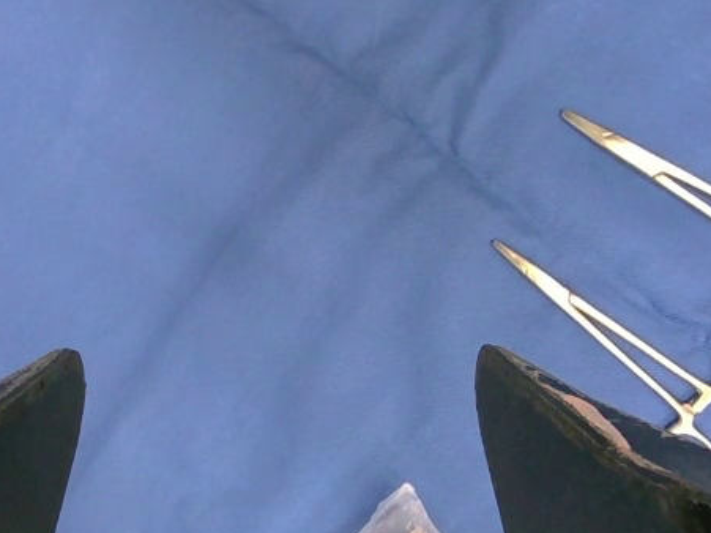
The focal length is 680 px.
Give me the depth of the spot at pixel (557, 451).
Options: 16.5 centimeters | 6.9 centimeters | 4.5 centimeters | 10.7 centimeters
10.7 centimeters
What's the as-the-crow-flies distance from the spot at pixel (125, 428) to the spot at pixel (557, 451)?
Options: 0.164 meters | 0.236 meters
0.236 meters
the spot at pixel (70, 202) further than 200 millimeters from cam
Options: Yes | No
Yes
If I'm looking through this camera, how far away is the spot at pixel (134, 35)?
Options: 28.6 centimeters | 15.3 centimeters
28.6 centimeters
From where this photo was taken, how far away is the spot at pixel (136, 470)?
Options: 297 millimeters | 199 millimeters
297 millimeters
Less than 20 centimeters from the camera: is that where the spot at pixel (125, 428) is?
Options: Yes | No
No
